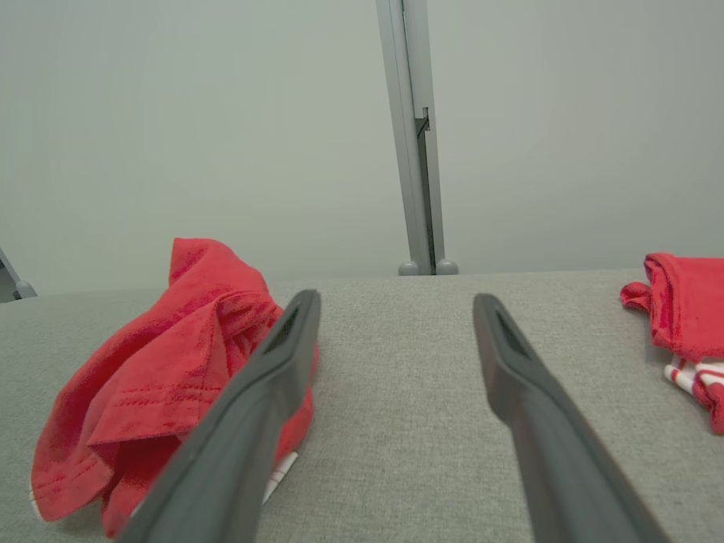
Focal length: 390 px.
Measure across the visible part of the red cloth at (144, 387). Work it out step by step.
Physical size: about 15.9 cm
Edge pixels: (46, 519), (240, 260)
Size in the image = sqrt((240 - 46)^2 + (519 - 260)^2) = 324 px
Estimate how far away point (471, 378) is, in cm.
25.7
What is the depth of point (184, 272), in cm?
19.7
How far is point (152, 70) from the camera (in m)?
0.624
